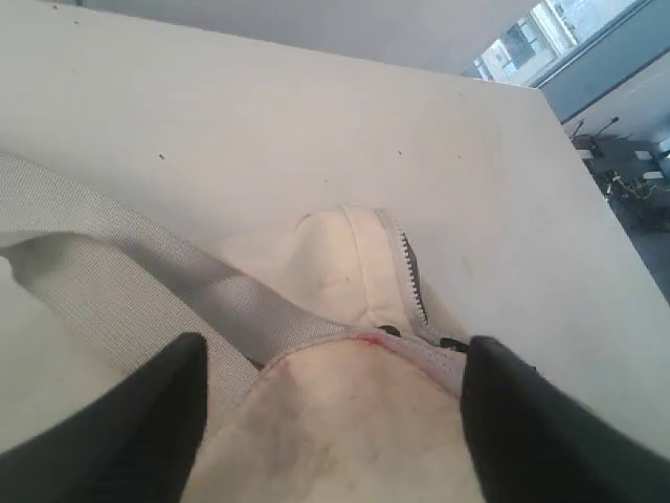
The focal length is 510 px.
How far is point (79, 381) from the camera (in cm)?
22.8
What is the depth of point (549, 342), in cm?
44.1
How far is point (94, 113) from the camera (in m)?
0.306
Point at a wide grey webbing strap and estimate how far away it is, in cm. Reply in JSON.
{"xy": [127, 283], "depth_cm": 26.1}
